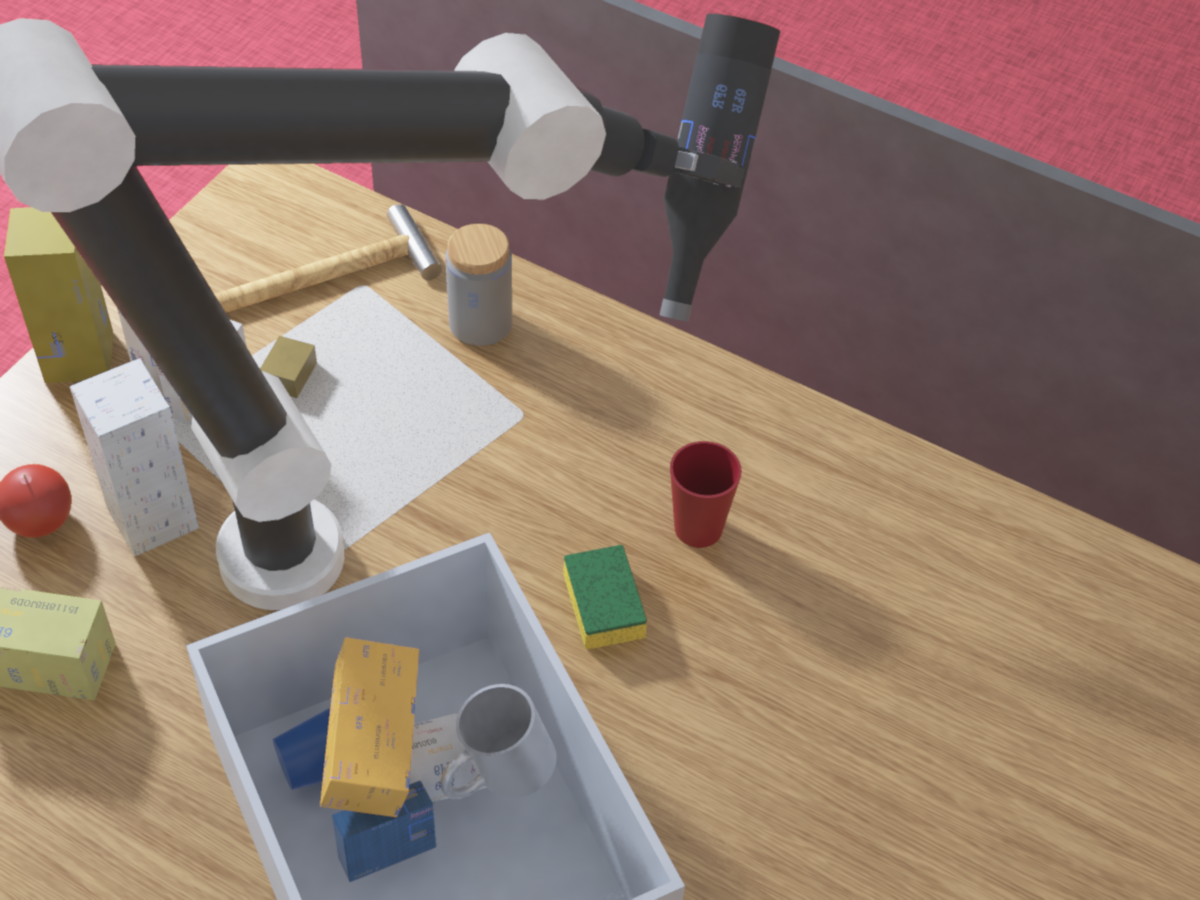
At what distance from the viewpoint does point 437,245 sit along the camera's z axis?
2.209 meters

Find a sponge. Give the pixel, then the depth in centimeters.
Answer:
(604, 597), 185.8 centimeters

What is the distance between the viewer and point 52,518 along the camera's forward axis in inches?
74.31

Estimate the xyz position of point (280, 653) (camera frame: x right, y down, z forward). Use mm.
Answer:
(-300, 191, 1711)

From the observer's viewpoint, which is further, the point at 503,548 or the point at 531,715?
the point at 503,548

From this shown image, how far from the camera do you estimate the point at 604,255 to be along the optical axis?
2.503 m

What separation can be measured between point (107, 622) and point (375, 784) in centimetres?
40.4

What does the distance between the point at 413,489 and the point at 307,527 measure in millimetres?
167

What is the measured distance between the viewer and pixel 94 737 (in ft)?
5.834

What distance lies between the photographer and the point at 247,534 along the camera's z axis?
1.825m

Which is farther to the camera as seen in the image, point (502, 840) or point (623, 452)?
point (623, 452)

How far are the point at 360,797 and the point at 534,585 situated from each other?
1.282 ft

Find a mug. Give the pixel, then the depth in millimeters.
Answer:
[497, 731], 1673 millimeters

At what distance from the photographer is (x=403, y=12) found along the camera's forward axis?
2377 millimetres

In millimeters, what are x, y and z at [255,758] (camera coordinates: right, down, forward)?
(-334, 299, 1766)

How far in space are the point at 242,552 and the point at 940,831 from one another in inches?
29.67

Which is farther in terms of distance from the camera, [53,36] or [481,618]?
[481,618]

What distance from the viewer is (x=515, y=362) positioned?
6.878ft

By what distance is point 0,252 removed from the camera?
3.110 meters
